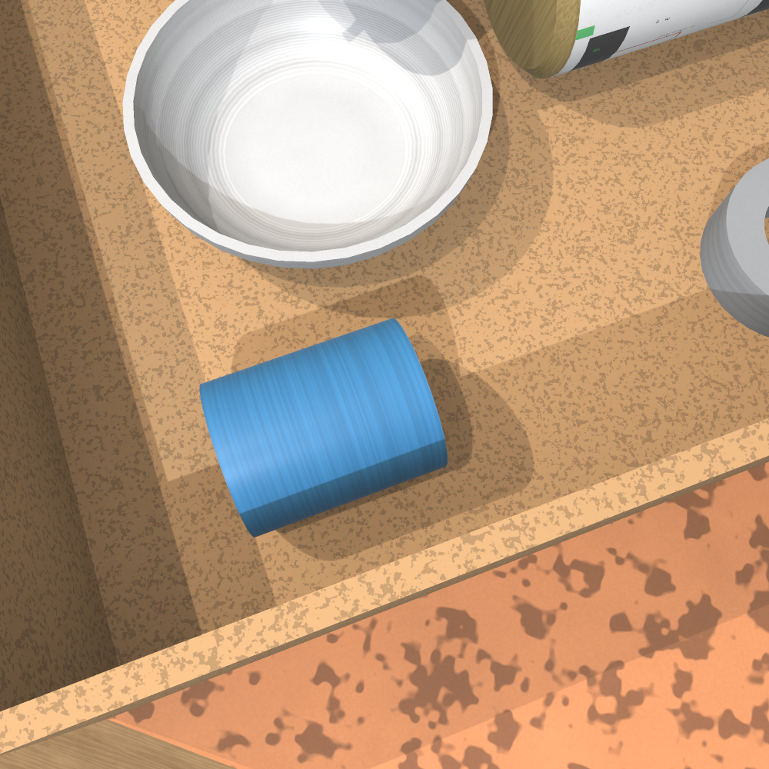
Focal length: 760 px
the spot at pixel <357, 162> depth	9.6 inches
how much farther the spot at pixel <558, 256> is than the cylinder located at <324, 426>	2.3 inches
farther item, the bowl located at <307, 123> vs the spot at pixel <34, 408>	the bowl located at <307, 123>
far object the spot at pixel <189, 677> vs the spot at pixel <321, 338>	the spot at pixel <321, 338>
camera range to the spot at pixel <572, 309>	9.2 inches
